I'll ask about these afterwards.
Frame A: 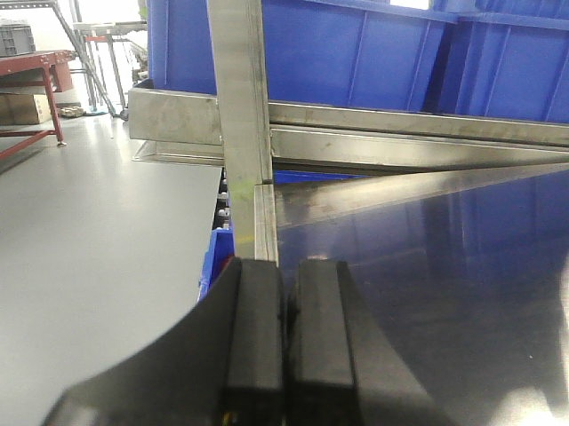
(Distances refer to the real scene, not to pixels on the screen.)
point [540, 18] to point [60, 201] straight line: 221 centimeters
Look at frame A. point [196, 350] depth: 8 centimeters
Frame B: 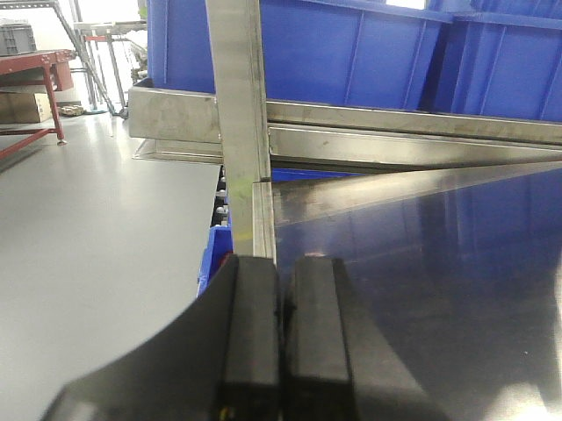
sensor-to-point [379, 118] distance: 62 centimeters
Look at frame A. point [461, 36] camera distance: 67 centimeters
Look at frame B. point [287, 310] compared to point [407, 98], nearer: point [287, 310]
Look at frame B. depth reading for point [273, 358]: 8 centimeters
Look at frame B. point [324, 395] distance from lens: 7 centimeters
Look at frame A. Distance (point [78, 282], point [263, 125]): 126 centimeters
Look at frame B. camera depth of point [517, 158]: 63 centimeters
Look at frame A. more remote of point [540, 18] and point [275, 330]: point [540, 18]
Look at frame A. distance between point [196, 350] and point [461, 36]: 72 centimeters
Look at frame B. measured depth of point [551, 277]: 36 centimeters
